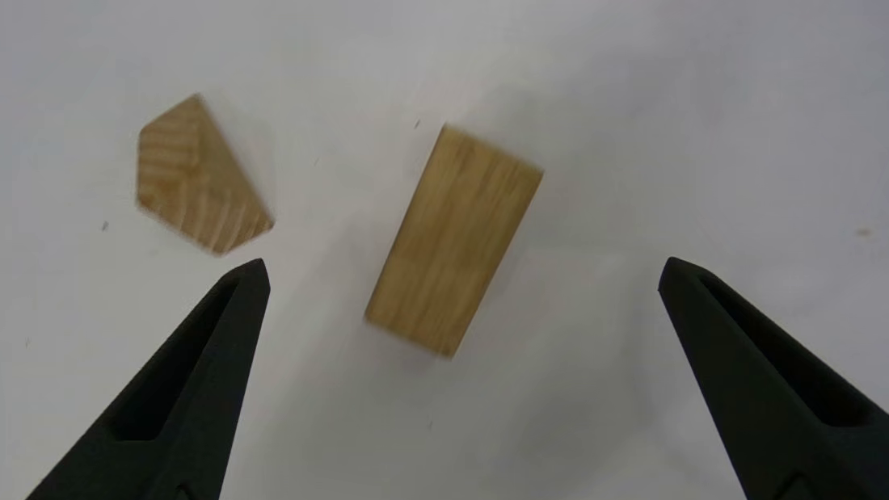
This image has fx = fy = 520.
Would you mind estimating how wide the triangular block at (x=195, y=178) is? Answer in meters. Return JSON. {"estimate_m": 0.031}
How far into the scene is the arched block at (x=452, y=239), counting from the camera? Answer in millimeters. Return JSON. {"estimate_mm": 141}
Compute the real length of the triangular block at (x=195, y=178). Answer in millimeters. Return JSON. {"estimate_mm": 47}
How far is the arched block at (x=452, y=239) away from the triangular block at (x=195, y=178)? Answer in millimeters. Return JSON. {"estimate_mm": 77}
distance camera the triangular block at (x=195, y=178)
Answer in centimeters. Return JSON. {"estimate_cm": 15.1}
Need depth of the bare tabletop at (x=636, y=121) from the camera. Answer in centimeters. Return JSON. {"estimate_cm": 15.5}
